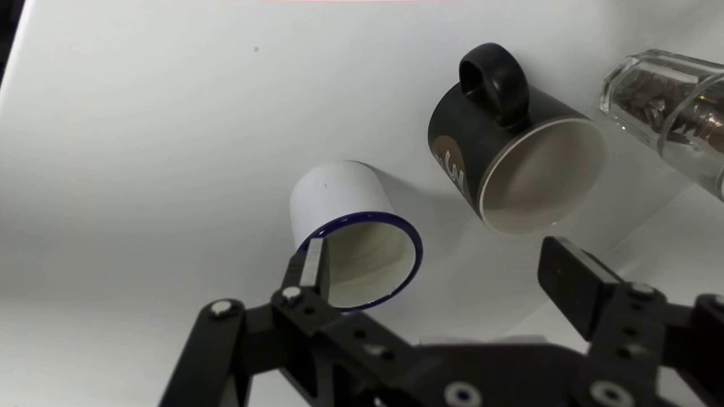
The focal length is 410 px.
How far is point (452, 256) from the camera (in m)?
0.399
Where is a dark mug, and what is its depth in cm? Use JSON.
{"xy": [518, 147], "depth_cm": 23.3}
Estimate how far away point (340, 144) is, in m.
0.303
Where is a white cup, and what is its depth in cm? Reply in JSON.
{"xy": [340, 207], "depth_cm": 25.4}
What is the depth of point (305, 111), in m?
0.282
